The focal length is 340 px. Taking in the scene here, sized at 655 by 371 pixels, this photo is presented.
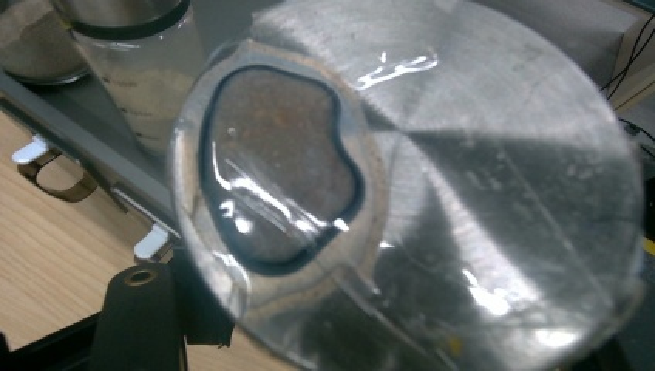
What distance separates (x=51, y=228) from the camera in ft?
0.977

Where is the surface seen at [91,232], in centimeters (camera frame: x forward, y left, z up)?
(30.0, 21.1, -4.2)

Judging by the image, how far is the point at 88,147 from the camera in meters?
0.174

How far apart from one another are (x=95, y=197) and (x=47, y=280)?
0.259 feet

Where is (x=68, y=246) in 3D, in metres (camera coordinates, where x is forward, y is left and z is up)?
(0.293, 0.227, -0.054)

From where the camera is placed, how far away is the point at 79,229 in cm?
30.0

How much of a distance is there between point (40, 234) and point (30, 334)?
8.3 cm

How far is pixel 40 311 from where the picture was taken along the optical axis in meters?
0.270

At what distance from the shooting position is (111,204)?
0.313 meters

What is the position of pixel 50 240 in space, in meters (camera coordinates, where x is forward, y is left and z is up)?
(0.293, 0.243, -0.048)

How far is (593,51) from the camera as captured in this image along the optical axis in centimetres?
169.3

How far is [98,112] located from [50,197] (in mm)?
144

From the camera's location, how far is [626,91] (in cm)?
137.1

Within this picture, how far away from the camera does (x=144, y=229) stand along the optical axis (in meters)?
0.306

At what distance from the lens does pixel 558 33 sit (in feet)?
5.639

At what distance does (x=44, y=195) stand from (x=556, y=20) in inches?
88.80
